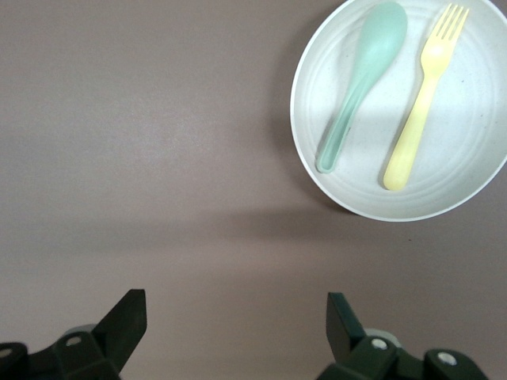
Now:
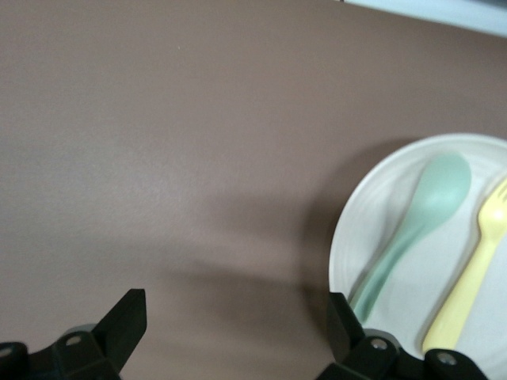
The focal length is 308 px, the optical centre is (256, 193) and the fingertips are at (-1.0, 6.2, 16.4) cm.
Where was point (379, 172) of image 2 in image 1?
[323, 36]
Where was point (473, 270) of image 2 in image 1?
[419, 107]
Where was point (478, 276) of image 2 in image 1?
[424, 110]
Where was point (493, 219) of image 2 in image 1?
[433, 57]
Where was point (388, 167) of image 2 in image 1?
[330, 30]
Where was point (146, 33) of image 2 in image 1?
out of view
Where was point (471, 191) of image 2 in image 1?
[410, 35]
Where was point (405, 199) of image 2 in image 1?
[353, 56]
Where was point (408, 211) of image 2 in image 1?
[355, 68]
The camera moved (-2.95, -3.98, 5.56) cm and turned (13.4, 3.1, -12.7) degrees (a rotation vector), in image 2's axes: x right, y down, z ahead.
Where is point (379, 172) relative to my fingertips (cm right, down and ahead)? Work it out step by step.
Match in image 1: (323, 36)
Lens distortion: small
Without the rotation = (323, 36) rotated by (-13.4, -3.1, 12.7) degrees = (324, 134)
Shift in x = 324 - 379 = -55 px
Pixels from centre = 324 - 256 = 68 px
Depth = (focal length * move right - pixels from centre * move ahead) / shift = (308 * (-2.95) - 68 * 5.56) / (-55) = (-908.6 - 378.08) / (-55) = -1286.68 / (-55) = 23.4 cm
Right of the camera = (x - centre x) * depth / focal length = (379 - 256) * 23.4 / 308 = 9.3 cm
Down from the camera = (y - centre y) * depth / focal length = (172 - 193) * 23.4 / 308 = -1.6 cm
Offset = (right, down, depth) - fingertips = (9.3, -1.6, 23.4) - (-1.0, 6.2, 16.4) = (10.3, -7.8, 7.0) cm
Would closing now pinch that exact spot? no
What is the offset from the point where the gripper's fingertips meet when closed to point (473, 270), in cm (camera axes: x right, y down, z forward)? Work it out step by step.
Match in image 1: (419, 107)
Lens distortion: small
Without the rotation = (419, 107) rotated by (-13.4, -3.1, 12.7) degrees = (401, 216)
Shift in x = 401 - 473 = -72 px
Pixels from centre = 401 - 256 = 145 px
Depth = (focal length * move right - pixels from centre * move ahead) / shift = (308 * (-2.95) - 145 * 5.56) / (-72) = (-908.6 - 806.2) / (-72) = -1714.8 / (-72) = 23.8 cm
Right of the camera: about 17.0 cm
Down from the camera: about 6.1 cm
Offset = (right, down, depth) - fingertips = (17.0, 6.1, 23.8) - (-1.0, 6.2, 16.4) = (18.0, -0.1, 7.4) cm
Would closing now pinch that exact spot? no
